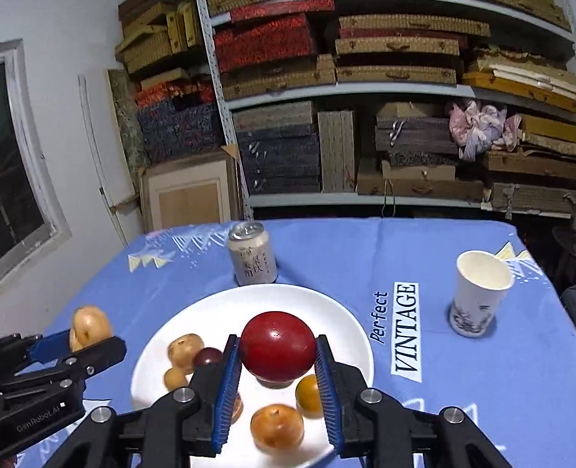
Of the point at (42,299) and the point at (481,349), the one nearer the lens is the point at (481,349).
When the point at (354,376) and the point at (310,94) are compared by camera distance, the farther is the point at (310,94).
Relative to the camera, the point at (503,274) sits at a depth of 9.5 in.
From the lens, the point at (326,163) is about 51.5 in away.
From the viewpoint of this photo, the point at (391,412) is 2.4 in away.
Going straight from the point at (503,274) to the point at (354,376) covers 10.6 in.
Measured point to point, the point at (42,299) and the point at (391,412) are 58.7 in apart.
